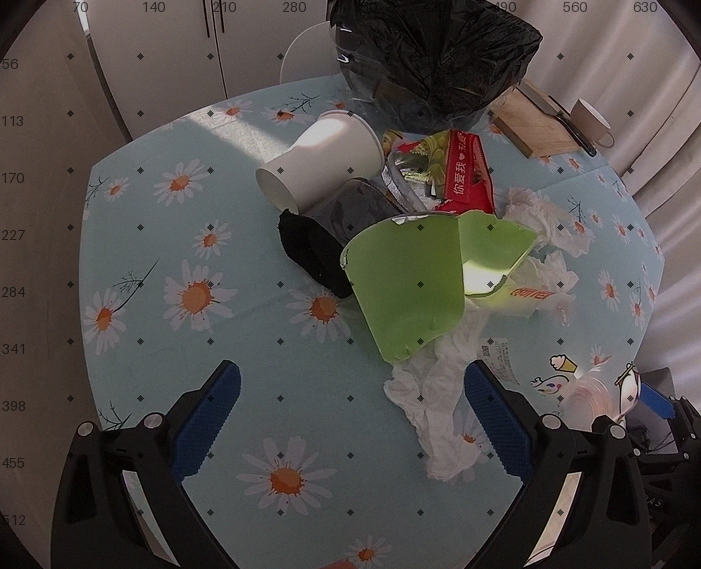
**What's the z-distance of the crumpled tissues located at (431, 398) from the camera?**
18.3 cm

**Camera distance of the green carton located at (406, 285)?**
16.6 cm

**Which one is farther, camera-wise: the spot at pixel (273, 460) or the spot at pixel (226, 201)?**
The spot at pixel (226, 201)

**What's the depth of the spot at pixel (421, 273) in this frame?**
16.5 cm

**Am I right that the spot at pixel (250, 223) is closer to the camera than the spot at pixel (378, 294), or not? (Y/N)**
N

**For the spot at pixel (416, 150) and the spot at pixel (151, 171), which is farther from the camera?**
The spot at pixel (151, 171)

